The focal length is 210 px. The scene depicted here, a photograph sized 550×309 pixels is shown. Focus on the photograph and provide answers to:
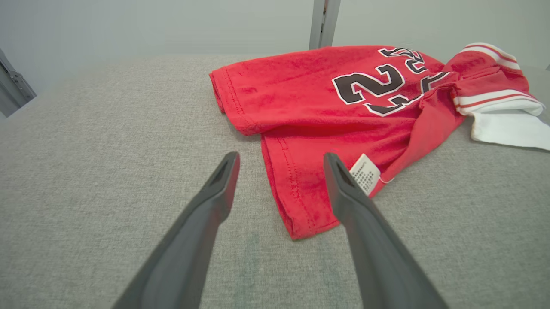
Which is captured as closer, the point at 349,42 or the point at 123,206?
the point at 123,206

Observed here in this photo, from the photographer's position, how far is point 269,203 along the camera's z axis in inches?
6.38

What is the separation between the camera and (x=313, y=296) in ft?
0.410

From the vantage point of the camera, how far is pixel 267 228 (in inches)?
5.90

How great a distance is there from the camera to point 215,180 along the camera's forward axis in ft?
0.276

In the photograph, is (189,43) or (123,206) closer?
(123,206)

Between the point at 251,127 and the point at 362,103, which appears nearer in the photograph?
the point at 251,127

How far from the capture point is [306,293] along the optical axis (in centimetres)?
12.6

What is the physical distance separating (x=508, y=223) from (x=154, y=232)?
270mm

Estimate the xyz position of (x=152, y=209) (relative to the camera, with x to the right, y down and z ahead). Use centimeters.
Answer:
(-9.4, 4.8, 15.5)

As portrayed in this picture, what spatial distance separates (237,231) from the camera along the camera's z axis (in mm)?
148

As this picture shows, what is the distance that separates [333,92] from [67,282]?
27.8cm

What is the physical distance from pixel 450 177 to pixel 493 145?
8.3 centimetres

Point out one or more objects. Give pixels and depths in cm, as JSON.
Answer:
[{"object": "garment", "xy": [322, 99], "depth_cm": 23.6}]

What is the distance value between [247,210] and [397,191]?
124mm

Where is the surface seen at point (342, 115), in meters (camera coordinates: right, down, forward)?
(0.068, -0.031, 0.214)

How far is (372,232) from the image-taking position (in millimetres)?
66

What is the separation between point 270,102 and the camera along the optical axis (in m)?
0.228
